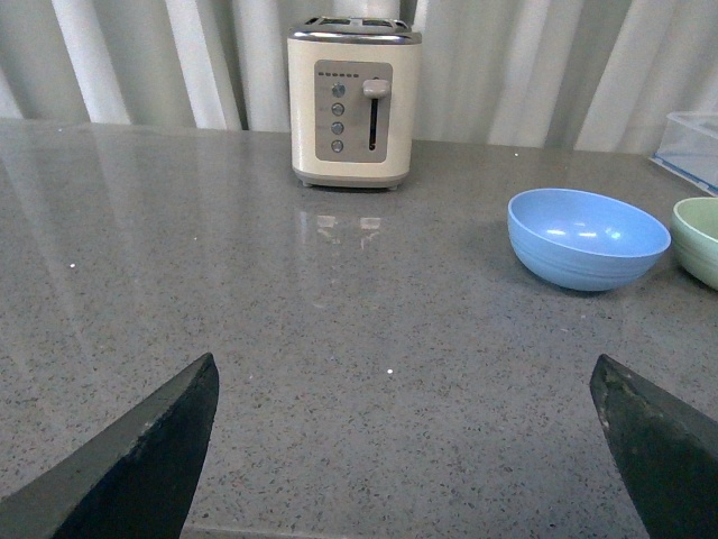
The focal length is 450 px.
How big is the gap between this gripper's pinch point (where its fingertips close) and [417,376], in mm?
212

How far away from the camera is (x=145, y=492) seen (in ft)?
0.236

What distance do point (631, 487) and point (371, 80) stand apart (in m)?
0.467

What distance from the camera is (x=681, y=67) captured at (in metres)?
0.695

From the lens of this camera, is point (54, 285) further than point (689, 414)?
Yes

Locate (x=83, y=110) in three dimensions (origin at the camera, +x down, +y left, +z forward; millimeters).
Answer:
(-293, 486, 784)

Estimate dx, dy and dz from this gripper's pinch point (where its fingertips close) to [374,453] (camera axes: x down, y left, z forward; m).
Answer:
(0.079, 0.000, 0.153)

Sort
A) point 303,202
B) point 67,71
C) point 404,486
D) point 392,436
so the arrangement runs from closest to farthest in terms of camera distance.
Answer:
point 404,486 → point 392,436 → point 303,202 → point 67,71

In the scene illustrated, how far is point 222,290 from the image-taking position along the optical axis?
0.383 metres

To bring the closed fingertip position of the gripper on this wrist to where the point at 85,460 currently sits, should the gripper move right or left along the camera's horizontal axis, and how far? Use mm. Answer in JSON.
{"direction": "left", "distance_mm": 50}

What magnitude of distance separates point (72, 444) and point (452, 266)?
325 millimetres

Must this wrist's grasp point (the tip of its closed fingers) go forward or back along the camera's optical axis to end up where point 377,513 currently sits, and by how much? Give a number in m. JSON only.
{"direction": "forward", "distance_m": 0.123}

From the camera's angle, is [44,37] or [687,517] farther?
[44,37]

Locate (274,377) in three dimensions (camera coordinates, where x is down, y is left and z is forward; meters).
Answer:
(0.068, 0.056, 0.299)

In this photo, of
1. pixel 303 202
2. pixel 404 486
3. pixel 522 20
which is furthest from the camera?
pixel 522 20

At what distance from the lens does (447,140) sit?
78.1 centimetres

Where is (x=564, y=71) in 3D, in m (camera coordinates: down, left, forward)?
(-0.324, -0.326, 0.702)

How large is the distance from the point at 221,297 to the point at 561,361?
270 millimetres

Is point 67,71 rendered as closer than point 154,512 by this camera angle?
No

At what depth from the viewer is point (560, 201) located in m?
0.460

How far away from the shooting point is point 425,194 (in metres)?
0.573

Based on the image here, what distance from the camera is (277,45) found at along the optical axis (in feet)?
2.288

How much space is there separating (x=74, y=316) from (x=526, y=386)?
33.9 cm

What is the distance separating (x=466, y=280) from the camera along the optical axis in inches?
16.07

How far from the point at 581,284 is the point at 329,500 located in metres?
0.272

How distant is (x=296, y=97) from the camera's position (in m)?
0.508

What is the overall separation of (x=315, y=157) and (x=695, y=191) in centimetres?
54.0
